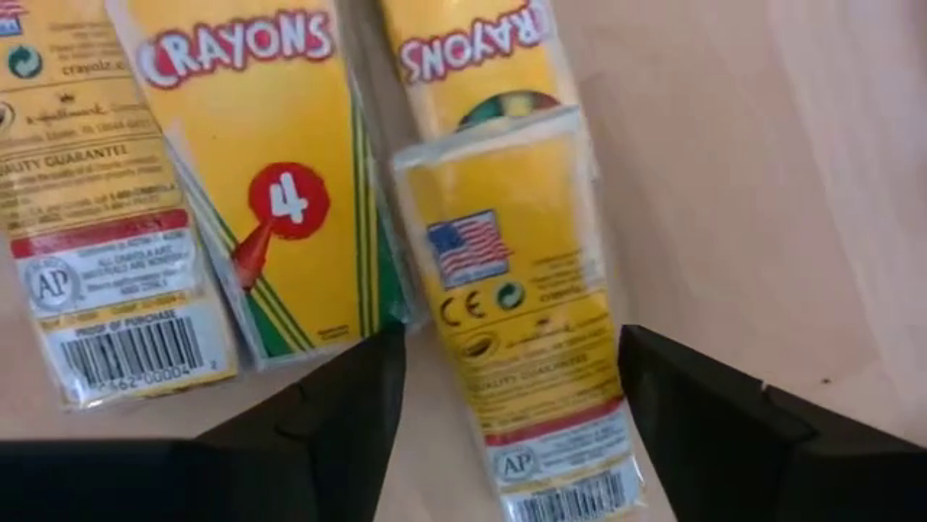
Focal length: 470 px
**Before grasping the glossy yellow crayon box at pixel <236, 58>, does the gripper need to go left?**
Yep.

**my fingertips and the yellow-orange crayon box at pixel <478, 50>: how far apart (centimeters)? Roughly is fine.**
6 centimeters.

